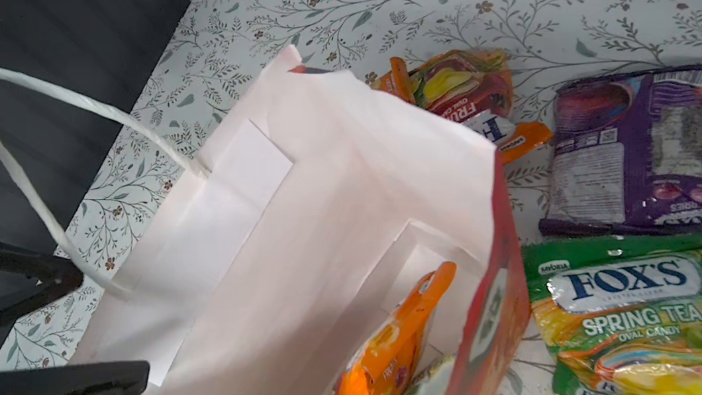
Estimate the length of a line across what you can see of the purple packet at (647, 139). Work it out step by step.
Actual size: about 13.5 cm
Edge pixels: (645, 235), (650, 70)
Apparent size = sqrt((650 - 645)^2 + (235 - 70)^2) = 165 px
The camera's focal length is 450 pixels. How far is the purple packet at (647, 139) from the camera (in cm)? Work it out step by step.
Depth = focal length * actual size / apparent size = 450 * 13.5 / 165 = 36.8 cm
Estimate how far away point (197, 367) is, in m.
0.260
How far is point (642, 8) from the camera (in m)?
0.436
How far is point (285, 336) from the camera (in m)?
0.309
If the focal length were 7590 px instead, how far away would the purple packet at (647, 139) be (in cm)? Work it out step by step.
Depth = focal length * actual size / apparent size = 7590 * 13.5 / 165 = 621.0 cm
